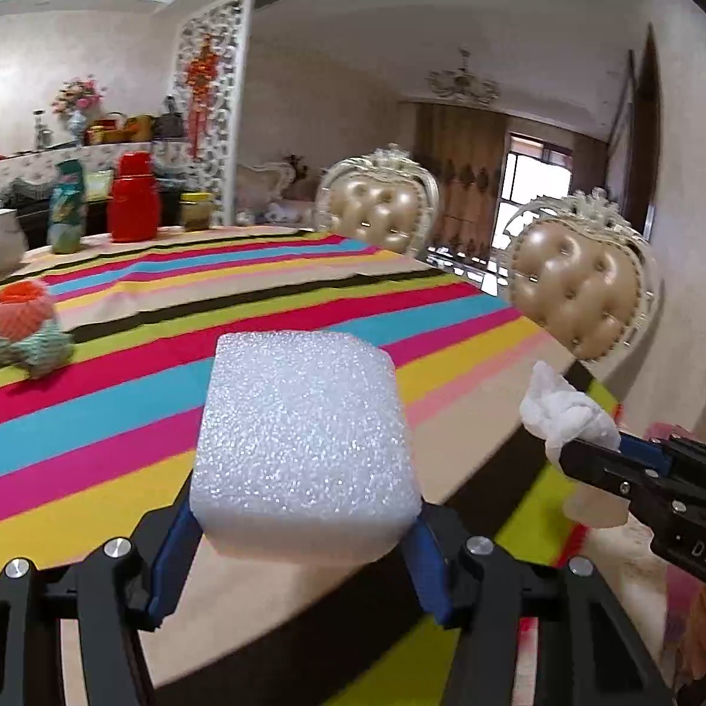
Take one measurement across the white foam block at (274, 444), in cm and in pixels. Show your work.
Real span ~ 5.8 cm
Endpoints: (197, 437), (411, 457)
Span in pixels = sqrt((411 - 197)**2 + (457 - 437)**2) = 215 px
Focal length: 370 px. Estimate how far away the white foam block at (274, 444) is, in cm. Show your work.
Depth = focal length * real span / span in pixels = 370 * 5.8 / 215 = 10.0 cm
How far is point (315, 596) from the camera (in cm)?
15.2
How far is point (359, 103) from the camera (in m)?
3.758
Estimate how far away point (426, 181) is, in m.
1.148
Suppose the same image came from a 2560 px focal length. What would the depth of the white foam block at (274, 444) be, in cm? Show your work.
Depth = focal length * real span / span in pixels = 2560 * 5.8 / 215 = 69.1 cm
